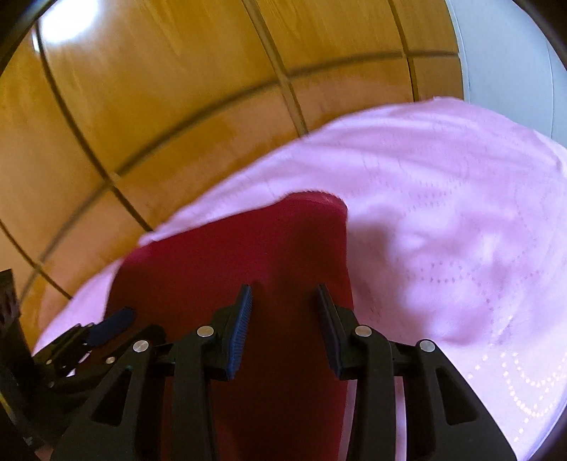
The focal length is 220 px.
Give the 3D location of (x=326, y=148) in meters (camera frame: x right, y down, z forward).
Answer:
(0.077, -0.151, 0.348)

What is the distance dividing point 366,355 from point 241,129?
43.7 cm

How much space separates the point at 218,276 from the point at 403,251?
160 millimetres

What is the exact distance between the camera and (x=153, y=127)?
32.3 centimetres

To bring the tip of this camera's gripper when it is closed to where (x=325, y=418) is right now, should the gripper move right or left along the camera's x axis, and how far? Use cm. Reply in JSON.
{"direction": "right", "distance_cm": 2.1}

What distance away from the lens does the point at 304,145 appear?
0.38 metres

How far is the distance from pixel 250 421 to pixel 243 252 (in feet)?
0.39

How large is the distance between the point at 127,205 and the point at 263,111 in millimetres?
347

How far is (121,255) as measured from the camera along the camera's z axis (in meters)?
0.43

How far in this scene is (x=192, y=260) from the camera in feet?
0.58

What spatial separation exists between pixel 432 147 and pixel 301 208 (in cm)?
26.1

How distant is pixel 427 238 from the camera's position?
0.18 meters

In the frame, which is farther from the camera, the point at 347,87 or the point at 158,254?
the point at 347,87

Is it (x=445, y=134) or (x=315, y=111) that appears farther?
(x=315, y=111)

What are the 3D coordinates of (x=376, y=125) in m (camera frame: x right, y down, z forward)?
(0.186, -0.217, 0.358)

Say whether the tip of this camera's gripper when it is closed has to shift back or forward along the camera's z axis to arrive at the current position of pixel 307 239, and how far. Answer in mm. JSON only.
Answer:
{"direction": "forward", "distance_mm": 33}

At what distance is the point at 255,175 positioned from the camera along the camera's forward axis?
1.180 ft

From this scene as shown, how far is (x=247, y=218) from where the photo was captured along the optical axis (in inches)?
7.68

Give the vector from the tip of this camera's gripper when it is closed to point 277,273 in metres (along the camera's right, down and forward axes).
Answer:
(-0.004, -0.012, 0.017)

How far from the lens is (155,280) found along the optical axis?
0.17 metres

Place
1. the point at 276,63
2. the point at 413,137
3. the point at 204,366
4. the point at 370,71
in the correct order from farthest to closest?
1. the point at 370,71
2. the point at 276,63
3. the point at 413,137
4. the point at 204,366

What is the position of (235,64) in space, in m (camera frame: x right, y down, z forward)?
(-0.086, -0.326, 0.314)

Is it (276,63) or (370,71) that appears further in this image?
(370,71)

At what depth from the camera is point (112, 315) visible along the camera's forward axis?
0.17 m

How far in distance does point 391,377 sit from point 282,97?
47.4cm

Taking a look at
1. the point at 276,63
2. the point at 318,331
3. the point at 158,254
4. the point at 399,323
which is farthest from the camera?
the point at 276,63

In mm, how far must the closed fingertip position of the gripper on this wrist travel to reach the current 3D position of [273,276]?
20
